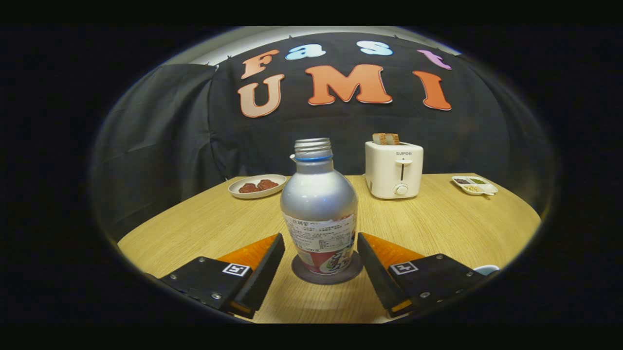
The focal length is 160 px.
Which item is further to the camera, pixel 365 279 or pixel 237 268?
pixel 365 279

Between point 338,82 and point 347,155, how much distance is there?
42.2 centimetres

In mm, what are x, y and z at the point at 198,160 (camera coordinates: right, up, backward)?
(-823, 173, -897)

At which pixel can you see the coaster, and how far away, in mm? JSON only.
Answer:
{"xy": [327, 279], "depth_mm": 161}

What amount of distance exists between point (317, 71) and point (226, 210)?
817mm

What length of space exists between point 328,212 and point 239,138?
104.9 centimetres

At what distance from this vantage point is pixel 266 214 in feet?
1.266

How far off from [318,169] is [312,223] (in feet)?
0.162

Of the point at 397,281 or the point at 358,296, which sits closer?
the point at 397,281

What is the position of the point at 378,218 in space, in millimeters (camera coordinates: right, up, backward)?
(133, -90, -306)

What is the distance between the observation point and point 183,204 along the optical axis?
483mm

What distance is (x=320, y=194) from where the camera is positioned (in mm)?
119

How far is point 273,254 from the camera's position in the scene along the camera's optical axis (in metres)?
0.115

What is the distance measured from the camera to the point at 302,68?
638 millimetres

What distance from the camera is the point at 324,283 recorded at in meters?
0.159

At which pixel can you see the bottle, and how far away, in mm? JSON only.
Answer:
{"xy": [319, 209], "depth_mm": 118}

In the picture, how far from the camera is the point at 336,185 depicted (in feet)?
0.411

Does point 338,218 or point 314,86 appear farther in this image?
point 314,86

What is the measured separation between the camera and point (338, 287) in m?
0.156
